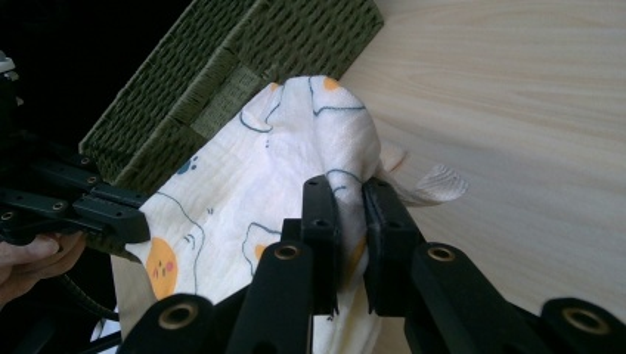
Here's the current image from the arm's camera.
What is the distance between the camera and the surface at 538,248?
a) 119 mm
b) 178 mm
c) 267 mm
b
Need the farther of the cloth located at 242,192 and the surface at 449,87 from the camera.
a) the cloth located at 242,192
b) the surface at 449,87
b
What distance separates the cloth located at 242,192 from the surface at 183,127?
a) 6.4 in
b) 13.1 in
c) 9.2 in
a
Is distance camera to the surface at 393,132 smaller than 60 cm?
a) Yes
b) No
a
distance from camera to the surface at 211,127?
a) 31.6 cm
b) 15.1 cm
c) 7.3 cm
a
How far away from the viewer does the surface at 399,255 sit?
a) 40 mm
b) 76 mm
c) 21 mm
b
